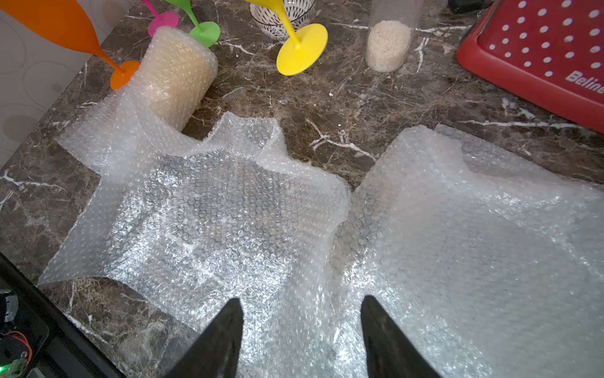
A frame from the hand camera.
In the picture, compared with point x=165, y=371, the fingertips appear higher.
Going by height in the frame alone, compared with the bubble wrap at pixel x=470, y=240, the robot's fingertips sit lower.
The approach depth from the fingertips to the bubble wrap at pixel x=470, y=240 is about 138 mm.
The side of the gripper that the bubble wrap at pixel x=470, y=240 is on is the right.
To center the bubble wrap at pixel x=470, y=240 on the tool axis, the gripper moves 200 mm right and 77 mm down.
